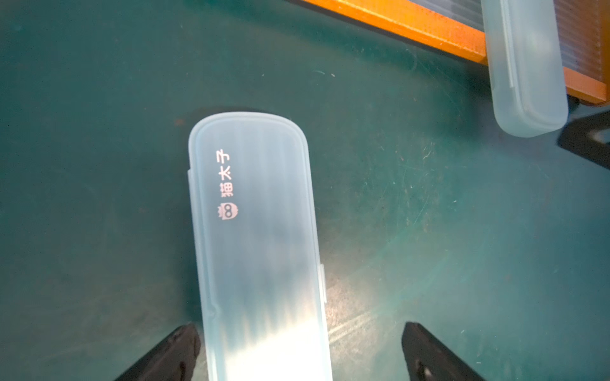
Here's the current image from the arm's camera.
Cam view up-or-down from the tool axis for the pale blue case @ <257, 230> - Up
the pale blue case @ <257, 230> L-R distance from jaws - Left by 1.1 in
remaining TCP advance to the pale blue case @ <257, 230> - 1.9 in
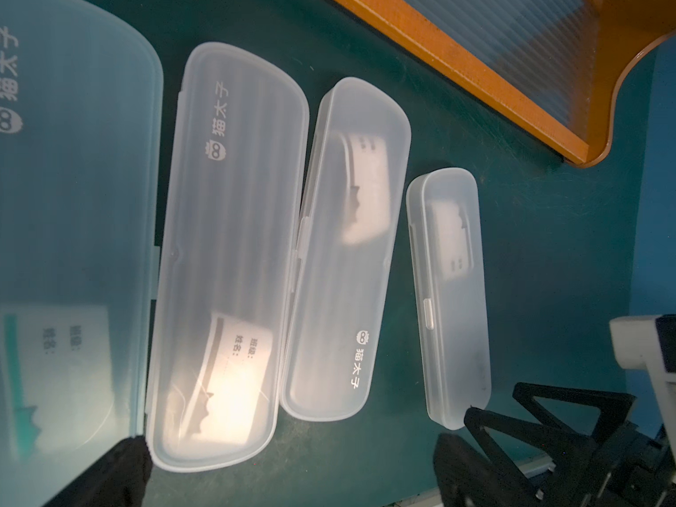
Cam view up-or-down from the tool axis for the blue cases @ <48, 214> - Up
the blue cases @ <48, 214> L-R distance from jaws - Left by 4.0 in
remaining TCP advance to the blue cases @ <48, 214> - 2.3 in
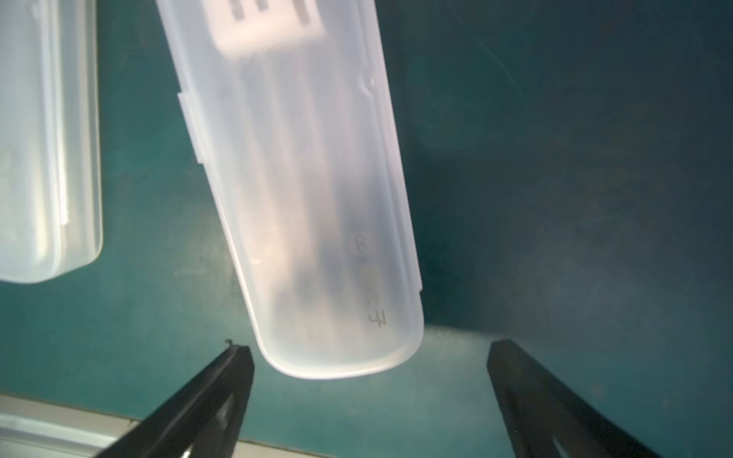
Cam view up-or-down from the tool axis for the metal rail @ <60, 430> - Down
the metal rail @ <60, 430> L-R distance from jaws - Left by 7.4 in
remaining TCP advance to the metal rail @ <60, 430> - 0.9 in
